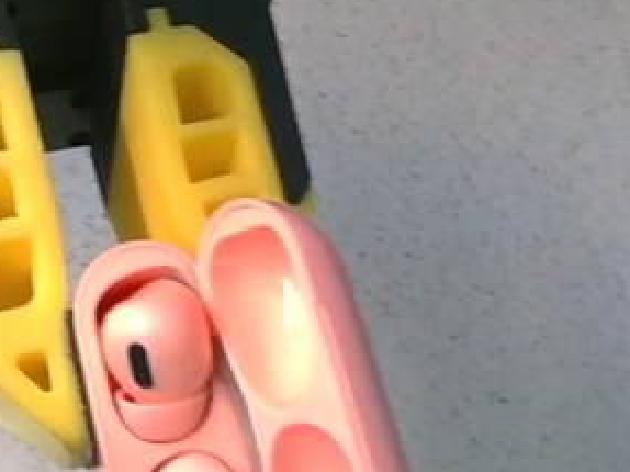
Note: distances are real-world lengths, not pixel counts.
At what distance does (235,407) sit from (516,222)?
1.420 ft

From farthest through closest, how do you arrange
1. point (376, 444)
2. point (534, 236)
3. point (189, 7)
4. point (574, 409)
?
point (534, 236), point (574, 409), point (189, 7), point (376, 444)

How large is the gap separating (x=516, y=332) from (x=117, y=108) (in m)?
0.38

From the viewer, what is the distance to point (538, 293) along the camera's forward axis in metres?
0.51

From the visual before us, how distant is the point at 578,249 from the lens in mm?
532

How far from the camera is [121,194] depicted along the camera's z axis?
16.3 centimetres

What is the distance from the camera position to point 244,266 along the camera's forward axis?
0.399 feet

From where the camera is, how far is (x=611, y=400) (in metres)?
0.48

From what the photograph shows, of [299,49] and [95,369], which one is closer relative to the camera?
[95,369]

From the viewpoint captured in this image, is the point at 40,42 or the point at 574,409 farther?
the point at 574,409

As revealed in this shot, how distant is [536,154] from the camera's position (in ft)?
1.86

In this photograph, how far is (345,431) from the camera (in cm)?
10.8

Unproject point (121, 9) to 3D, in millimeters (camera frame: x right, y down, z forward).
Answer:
(-33, -38, 140)

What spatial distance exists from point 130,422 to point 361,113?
456mm

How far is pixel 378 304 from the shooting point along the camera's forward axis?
1.588 feet

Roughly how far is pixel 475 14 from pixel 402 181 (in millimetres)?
172

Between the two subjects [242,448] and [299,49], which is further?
[299,49]

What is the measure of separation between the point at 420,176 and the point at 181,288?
1.406 ft

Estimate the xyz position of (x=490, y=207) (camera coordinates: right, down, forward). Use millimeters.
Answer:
(105, -18, 536)

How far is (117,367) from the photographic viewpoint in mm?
117

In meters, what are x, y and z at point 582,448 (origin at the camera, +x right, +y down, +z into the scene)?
(0.135, 0.108, 0.462)

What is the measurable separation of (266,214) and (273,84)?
0.121 feet

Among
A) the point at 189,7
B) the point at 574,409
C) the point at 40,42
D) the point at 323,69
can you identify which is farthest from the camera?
the point at 323,69
